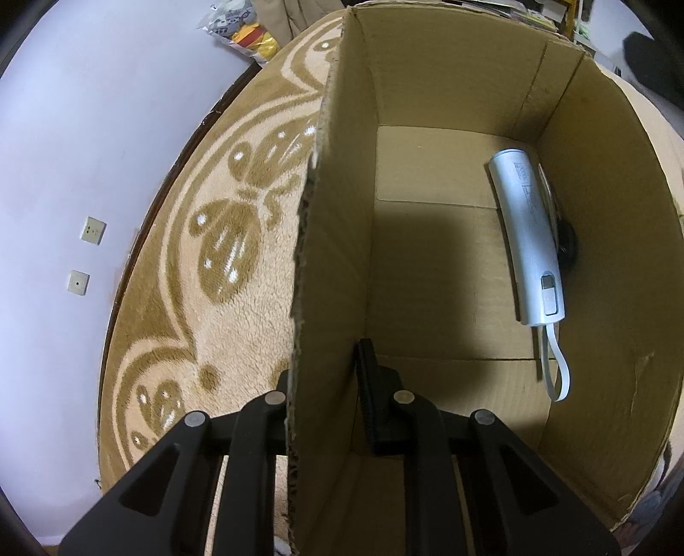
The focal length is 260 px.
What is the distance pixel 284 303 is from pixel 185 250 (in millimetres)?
135

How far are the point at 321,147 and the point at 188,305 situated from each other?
0.689 feet

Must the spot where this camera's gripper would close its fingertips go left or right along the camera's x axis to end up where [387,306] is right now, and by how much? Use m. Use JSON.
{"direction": "right", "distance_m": 0.030}

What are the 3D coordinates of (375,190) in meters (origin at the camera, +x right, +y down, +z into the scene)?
(0.025, -0.060, 0.170)

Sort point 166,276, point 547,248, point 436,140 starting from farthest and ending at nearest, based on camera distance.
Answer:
point 166,276, point 436,140, point 547,248

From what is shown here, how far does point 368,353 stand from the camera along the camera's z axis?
0.108 metres

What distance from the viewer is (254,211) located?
0.688 feet

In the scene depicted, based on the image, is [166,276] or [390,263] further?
[166,276]

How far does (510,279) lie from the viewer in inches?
5.51

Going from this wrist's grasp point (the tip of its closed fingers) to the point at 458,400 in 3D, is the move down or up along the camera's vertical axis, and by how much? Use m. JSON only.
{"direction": "down", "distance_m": 0.038}

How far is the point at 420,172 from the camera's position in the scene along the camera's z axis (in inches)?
6.55

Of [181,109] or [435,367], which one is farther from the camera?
[181,109]

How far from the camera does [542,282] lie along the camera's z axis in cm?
11.4

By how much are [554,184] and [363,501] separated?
0.839 ft

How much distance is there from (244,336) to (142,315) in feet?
0.530

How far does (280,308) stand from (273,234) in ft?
0.190

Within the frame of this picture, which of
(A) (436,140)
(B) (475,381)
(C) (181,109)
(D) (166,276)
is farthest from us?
(C) (181,109)

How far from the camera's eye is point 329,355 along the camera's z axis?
88mm

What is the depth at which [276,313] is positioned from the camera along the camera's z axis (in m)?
0.179

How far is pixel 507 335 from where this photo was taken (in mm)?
135

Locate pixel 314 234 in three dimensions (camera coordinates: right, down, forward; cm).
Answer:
(-0.6, -1.2, 6.7)

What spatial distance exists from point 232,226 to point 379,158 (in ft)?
0.443

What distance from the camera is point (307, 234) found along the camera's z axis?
6.3 centimetres

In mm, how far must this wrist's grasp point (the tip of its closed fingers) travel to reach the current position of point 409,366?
49

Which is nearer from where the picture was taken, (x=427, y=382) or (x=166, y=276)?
(x=427, y=382)

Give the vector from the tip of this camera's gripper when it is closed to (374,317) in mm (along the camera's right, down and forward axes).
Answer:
(22, -12, 27)

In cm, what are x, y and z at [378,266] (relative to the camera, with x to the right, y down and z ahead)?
(2.5, -0.8, 16.2)
